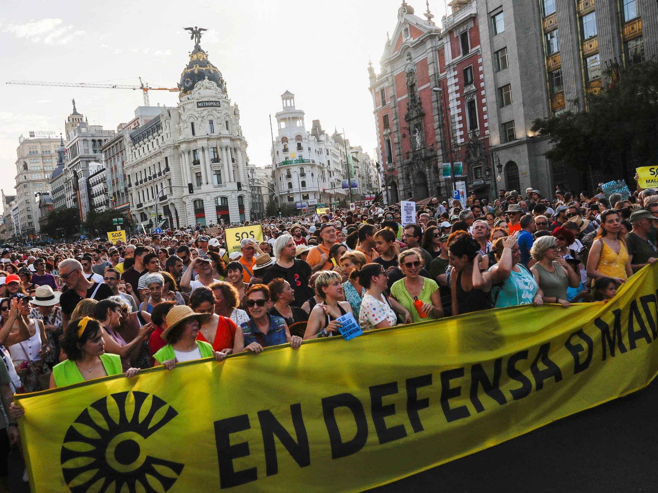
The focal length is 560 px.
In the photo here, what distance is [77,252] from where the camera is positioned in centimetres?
2172

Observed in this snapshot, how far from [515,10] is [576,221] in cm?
3116

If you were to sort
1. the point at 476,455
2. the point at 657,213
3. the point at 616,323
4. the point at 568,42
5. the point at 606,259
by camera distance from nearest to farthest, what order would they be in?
the point at 476,455 < the point at 616,323 < the point at 606,259 < the point at 657,213 < the point at 568,42

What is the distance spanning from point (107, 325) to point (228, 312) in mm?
1185

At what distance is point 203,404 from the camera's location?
158 inches

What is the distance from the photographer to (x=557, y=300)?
17.4ft

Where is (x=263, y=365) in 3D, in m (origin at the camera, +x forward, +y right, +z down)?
(4.24, -0.50, 0.91)

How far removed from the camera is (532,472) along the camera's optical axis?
422 cm

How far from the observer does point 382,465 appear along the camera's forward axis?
4318mm

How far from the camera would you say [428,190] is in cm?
5351

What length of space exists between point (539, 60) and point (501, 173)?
7576mm

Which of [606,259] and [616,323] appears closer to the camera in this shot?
[616,323]

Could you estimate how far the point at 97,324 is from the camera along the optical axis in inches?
165

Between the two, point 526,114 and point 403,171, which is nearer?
point 526,114

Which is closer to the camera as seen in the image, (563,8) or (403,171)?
(563,8)

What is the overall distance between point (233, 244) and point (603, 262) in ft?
38.3

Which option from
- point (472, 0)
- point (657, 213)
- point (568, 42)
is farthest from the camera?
point (472, 0)

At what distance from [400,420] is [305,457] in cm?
83

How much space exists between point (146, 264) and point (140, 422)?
4.82 metres

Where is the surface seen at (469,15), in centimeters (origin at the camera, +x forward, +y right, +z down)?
(4111, 1034, -1702)

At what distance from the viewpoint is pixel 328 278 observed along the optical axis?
16.7ft

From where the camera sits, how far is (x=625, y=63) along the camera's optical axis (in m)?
28.1

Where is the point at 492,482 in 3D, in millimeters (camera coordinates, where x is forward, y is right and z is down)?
(4151, 1216, 1757)
